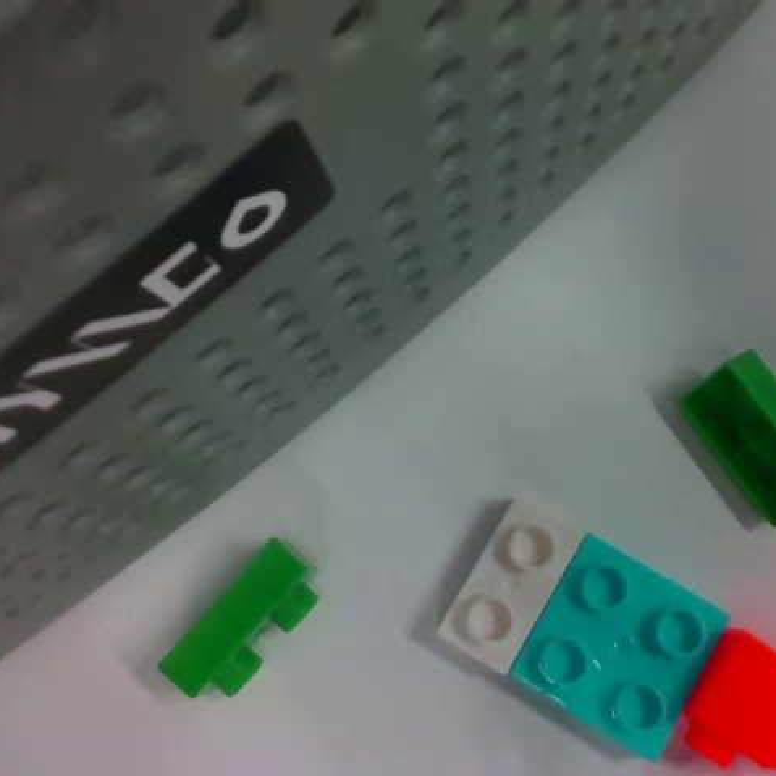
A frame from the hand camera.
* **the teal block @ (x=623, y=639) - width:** 3.1 centimetres
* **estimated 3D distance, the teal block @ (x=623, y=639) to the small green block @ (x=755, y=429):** 4.7 centimetres
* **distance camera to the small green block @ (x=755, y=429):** 18.7 centimetres
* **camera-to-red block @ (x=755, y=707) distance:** 18.1 centimetres
